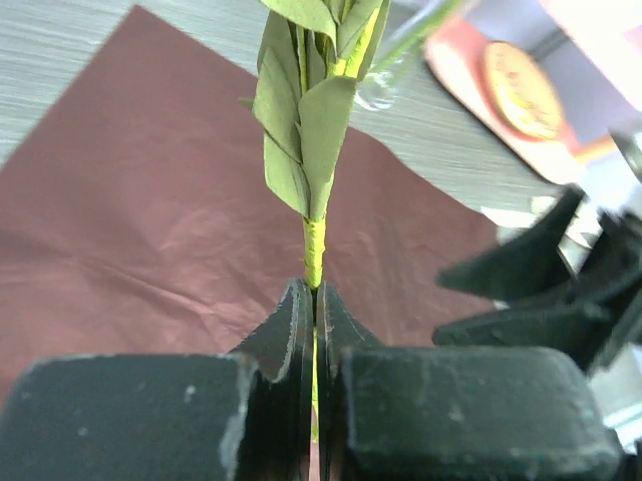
estimated depth of the spot at pixel x=295, y=49 ... 10.4 centimeters
direct distance the spot at pixel x=565, y=169–the spot at pixel x=295, y=49 ... 75.2 centimeters
sensor-to-spot at pixel x=117, y=350 distance ... 30.4 centimeters
depth to the spot at pixel x=395, y=185 ... 51.4 centimeters
further back: the spot at pixel x=420, y=23 or the spot at pixel x=565, y=169 ... The spot at pixel x=565, y=169
the spot at pixel x=625, y=137 distance from the spot at pixel x=117, y=350 ... 37.4 centimeters
the spot at pixel x=444, y=139 observed depth ... 60.3 centimeters
